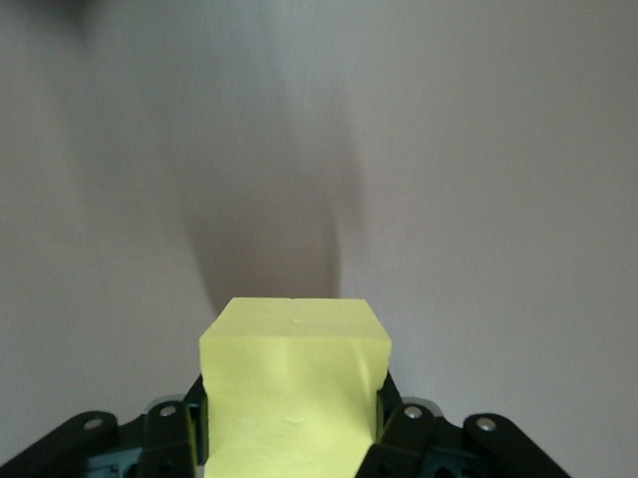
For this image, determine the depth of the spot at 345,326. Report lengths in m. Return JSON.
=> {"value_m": 0.134}
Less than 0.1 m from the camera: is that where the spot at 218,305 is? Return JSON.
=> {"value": false}
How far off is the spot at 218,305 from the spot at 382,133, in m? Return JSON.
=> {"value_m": 0.131}
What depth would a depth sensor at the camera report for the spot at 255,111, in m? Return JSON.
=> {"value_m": 0.203}
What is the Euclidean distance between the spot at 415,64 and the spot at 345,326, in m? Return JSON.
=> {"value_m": 0.148}
